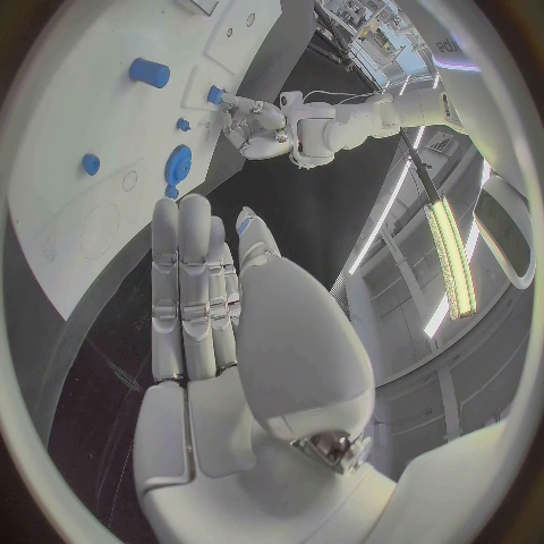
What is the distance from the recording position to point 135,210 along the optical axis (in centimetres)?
17.0

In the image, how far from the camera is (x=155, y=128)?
128 millimetres

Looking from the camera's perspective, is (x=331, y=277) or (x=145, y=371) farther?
(x=331, y=277)

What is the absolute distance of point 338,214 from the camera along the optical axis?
1159mm

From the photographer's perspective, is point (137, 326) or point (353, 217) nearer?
point (137, 326)

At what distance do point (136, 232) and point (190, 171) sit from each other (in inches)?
6.30

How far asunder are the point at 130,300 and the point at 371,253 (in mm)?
3448

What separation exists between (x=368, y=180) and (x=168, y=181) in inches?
57.37

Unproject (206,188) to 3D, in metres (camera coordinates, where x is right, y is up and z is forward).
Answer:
(-0.191, 0.212, 0.437)

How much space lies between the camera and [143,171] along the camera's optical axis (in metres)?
0.149

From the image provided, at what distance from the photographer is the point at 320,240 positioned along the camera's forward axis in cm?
123.8

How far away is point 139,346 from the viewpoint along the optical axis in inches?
19.77

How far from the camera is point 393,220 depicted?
254.9cm

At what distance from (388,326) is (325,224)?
2.081m

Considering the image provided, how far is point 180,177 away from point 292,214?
1.026 m

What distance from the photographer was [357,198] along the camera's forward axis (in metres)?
1.116

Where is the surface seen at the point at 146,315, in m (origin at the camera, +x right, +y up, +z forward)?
(-0.560, -0.164, 0.570)

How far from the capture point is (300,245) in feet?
4.098

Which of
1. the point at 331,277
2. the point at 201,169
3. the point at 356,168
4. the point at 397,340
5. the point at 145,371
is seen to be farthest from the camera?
the point at 397,340

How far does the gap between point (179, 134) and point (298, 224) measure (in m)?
1.090

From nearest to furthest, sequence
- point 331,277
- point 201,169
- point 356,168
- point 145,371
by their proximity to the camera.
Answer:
point 201,169
point 145,371
point 356,168
point 331,277

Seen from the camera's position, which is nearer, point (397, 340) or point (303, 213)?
point (303, 213)

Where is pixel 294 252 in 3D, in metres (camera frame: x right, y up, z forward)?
(0.229, 0.131, 1.265)
